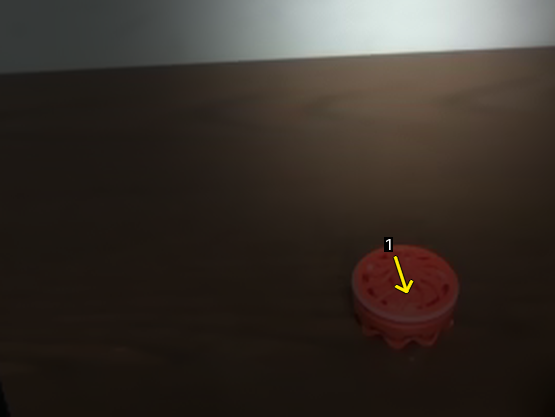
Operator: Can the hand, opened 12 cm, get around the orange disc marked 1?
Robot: yes
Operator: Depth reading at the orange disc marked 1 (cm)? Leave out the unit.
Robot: 32.7
